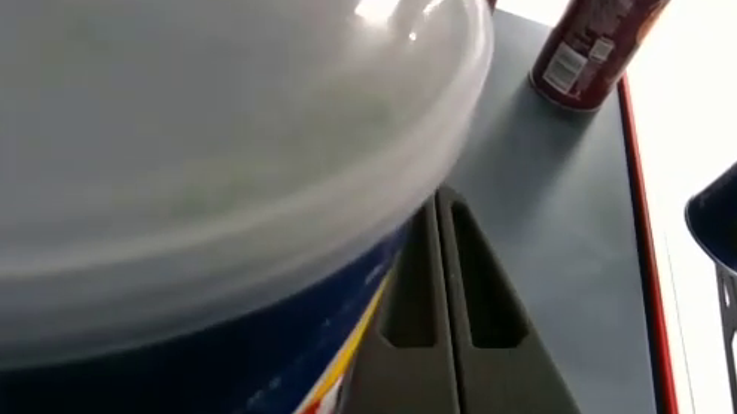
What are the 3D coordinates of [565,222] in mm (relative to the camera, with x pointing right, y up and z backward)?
(125, -10, -304)

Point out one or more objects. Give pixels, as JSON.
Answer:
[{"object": "white lid", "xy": [176, 109]}]

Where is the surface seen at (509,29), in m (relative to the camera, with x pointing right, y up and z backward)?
(0.130, 0.162, -0.444)

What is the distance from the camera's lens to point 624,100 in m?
0.401

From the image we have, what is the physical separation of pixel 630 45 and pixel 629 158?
8.0 cm

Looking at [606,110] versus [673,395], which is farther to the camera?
[606,110]

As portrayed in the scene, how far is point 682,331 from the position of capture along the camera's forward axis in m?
0.265

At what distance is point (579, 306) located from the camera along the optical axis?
0.266 m

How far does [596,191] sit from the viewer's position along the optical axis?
325 mm

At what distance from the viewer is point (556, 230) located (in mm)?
300

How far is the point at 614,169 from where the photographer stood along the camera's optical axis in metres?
0.341

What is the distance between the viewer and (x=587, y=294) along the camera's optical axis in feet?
0.891

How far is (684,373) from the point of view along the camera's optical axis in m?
0.249

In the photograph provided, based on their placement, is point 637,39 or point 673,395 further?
point 637,39

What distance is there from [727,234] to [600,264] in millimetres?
69

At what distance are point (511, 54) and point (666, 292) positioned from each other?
23.6 cm

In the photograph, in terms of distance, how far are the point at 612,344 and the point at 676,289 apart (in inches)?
2.64

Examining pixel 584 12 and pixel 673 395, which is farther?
pixel 584 12
